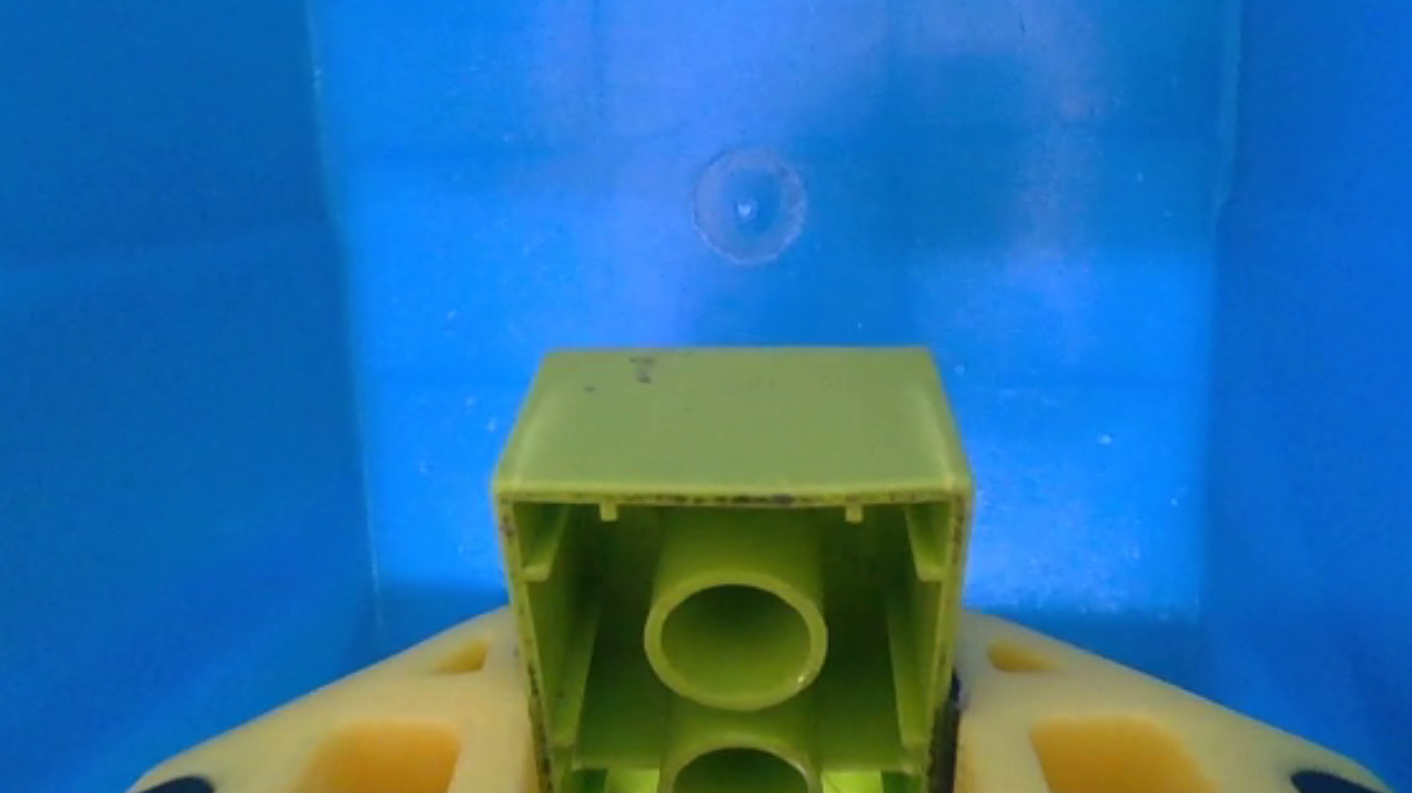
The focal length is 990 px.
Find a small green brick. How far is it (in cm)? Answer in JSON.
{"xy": [708, 764], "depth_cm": 8.0}
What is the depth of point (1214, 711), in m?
0.070
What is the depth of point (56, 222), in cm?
10.2
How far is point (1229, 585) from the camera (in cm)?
13.0
